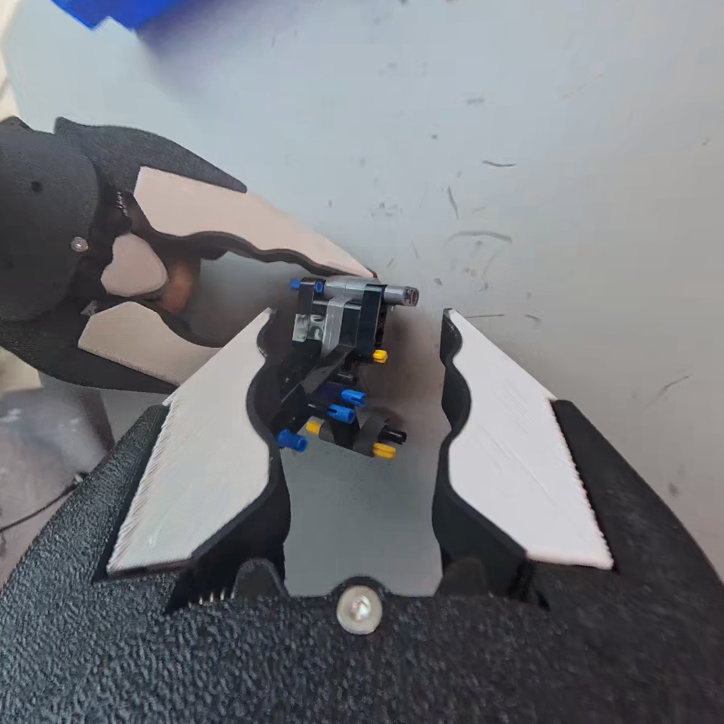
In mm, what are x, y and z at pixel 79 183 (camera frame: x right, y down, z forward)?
(-106, -67, 149)

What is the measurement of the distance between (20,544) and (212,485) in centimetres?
23.6

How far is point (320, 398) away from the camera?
0.456 ft

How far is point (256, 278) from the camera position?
242mm

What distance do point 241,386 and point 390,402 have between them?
0.345 feet

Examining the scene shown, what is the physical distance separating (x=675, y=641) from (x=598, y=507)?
20 mm

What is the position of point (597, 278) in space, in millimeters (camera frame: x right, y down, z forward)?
(92, -33, 154)

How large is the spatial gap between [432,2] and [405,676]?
271mm

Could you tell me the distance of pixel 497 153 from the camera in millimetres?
178

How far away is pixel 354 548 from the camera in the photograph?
194 millimetres

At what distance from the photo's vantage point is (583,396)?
0.153 meters

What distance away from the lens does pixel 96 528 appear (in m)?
0.066

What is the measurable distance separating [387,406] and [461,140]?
0.131 m

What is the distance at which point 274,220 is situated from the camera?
0.545 feet

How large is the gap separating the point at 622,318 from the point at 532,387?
8.0 centimetres

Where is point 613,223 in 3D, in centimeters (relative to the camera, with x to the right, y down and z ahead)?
(9.8, -5.4, 15.4)

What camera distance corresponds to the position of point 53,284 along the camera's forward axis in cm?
14.8

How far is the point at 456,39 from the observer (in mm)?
193
